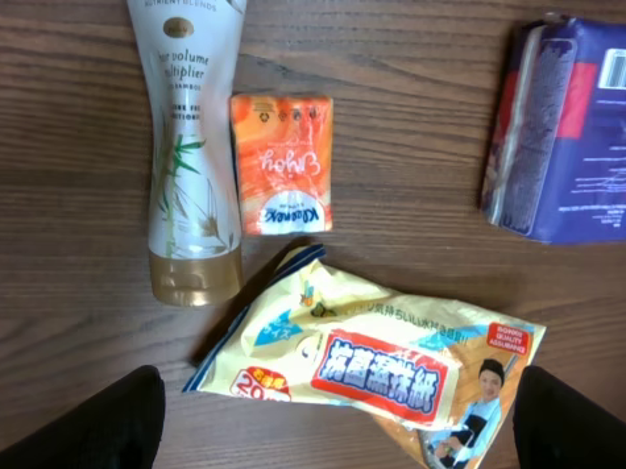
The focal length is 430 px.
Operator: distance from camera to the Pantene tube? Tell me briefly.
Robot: About 17.3 cm.
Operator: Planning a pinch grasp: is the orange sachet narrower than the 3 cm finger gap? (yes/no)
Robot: no
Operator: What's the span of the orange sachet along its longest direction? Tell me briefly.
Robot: 7.2 cm end to end.
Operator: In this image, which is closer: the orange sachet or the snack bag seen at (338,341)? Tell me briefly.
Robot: The orange sachet is closer.
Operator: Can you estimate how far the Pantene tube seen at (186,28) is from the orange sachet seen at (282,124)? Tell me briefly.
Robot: It comes to 6.2 cm.
